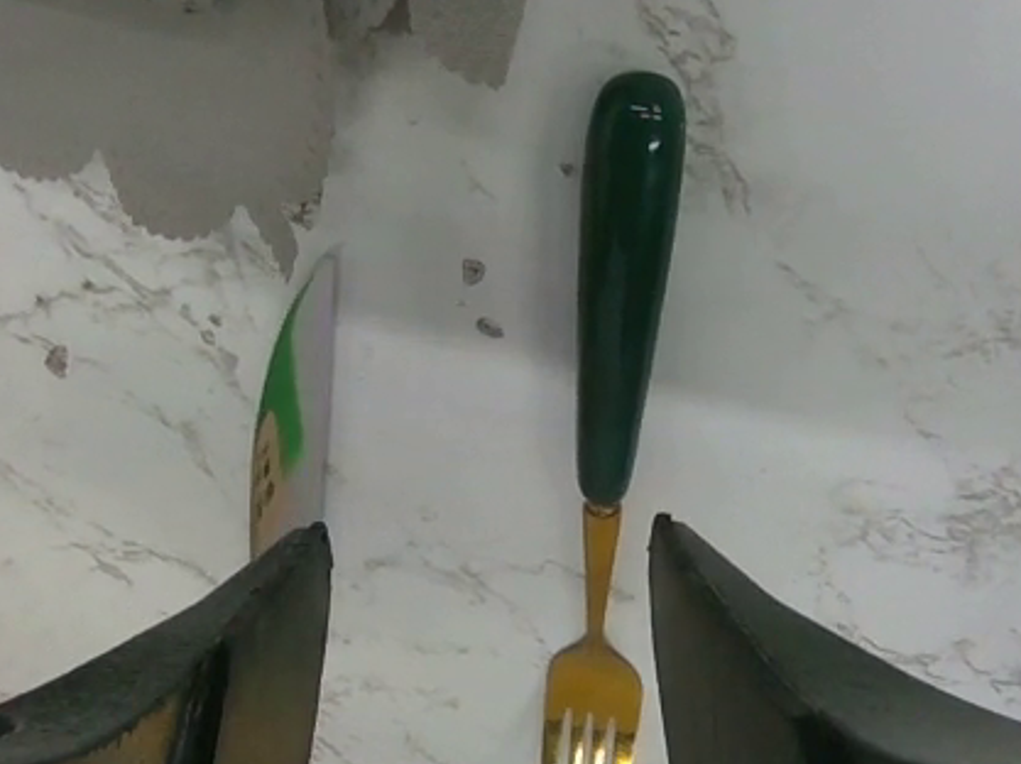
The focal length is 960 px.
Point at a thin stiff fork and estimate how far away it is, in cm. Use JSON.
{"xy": [591, 686], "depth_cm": 23.3}
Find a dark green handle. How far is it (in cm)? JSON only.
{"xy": [635, 160], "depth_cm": 14.3}
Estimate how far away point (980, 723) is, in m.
0.072
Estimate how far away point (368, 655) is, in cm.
25.7
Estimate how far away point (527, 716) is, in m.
0.253
